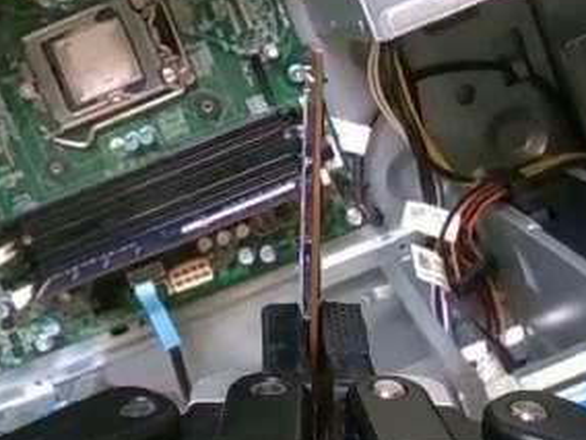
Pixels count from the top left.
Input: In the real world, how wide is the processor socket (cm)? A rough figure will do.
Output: about 7 cm
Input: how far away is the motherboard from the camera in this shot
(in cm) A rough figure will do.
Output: about 37 cm
